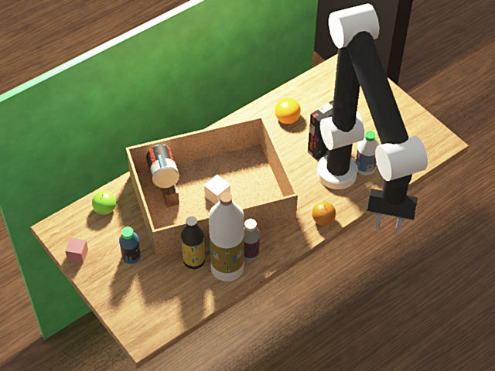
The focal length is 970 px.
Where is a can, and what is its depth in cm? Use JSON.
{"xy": [162, 166], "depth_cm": 261.2}
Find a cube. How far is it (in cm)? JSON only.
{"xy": [216, 188], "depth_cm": 268.1}
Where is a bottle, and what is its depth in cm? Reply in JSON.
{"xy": [250, 240], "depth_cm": 252.2}
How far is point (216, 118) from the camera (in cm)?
323.0
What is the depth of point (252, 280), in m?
2.560
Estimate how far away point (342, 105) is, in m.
2.512
